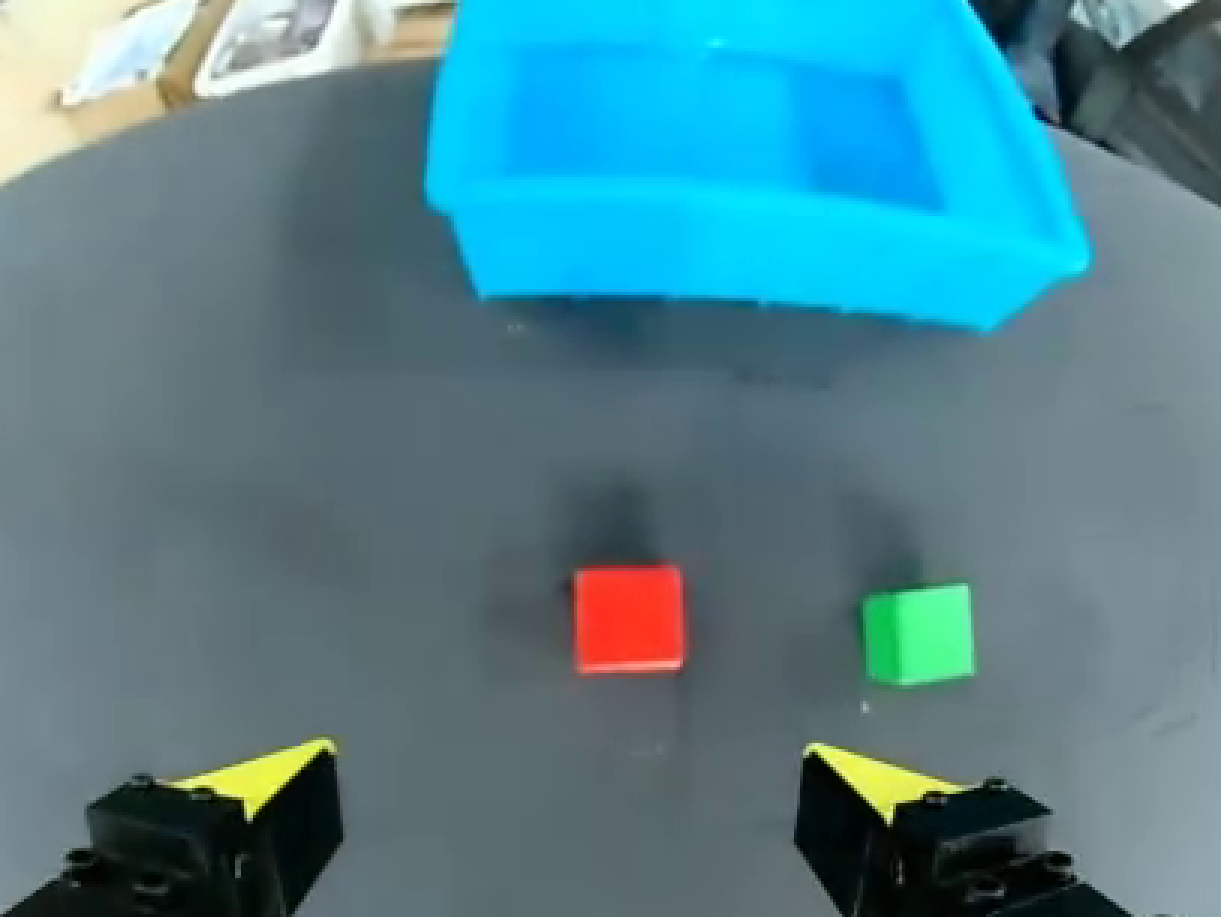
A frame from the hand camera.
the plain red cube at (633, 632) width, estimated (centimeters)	3
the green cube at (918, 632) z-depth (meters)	0.18
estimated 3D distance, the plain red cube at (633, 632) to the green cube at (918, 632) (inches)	4
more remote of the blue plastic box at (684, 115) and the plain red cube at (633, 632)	blue plastic box
